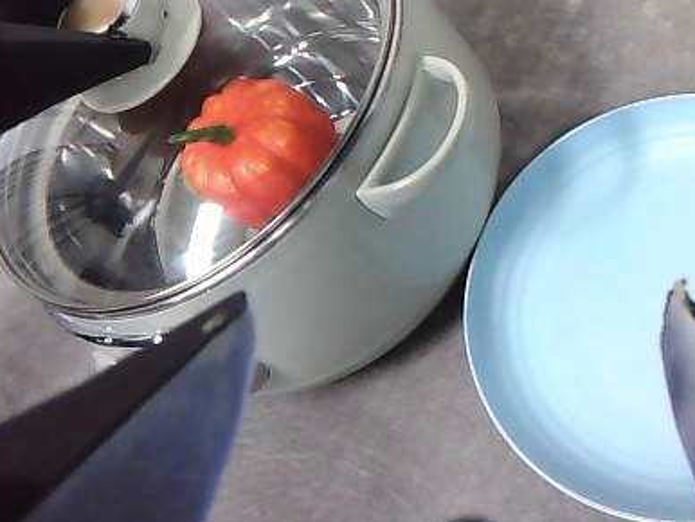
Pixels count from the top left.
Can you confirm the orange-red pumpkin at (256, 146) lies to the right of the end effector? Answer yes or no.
no
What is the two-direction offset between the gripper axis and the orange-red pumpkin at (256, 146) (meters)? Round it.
The gripper should go 0.10 meters left and 0.07 meters down.
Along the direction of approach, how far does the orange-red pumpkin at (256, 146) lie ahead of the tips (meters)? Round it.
Roughly 0.27 meters ahead of the tips.
